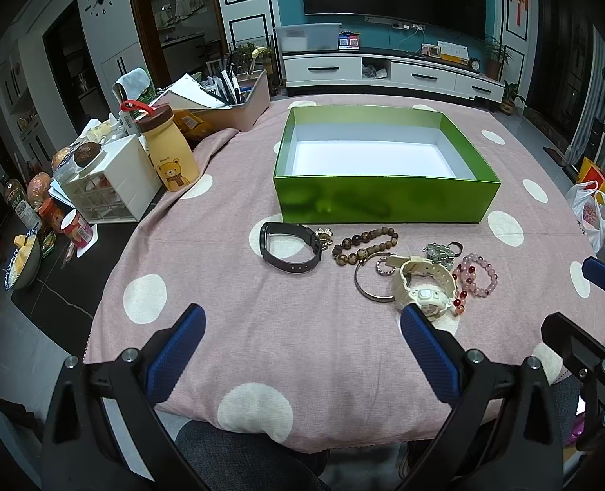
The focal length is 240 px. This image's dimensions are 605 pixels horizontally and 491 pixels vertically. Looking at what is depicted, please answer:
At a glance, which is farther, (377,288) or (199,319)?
(377,288)

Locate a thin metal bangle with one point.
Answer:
(367, 280)

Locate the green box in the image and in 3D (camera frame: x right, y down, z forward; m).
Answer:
(384, 198), at (0.091, -0.051, 0.251)

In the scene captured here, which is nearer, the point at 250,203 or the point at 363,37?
the point at 250,203

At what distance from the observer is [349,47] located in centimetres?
137.1

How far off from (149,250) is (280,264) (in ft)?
0.65

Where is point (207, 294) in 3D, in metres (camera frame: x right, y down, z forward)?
(-0.105, 0.055, 0.248)

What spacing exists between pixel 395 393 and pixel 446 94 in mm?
2251

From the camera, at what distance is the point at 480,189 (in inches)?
8.75

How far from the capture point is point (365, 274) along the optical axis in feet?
0.81

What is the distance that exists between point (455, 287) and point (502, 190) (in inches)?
10.33

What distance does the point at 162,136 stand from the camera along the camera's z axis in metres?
0.29

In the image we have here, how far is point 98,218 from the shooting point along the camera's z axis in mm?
353

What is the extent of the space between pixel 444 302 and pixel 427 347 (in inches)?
4.88

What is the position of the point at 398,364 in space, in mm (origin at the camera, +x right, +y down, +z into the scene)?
(87, 109, 187)

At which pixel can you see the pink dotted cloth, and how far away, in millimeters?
(232, 294), 246 millimeters

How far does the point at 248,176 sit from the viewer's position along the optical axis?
1.213 ft

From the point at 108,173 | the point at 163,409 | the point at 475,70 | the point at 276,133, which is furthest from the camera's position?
the point at 475,70

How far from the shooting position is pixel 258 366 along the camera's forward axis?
0.20m

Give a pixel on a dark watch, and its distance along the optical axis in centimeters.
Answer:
[288, 247], 27.7 centimeters

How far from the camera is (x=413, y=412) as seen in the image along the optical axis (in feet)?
0.52

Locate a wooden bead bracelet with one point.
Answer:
(365, 245)
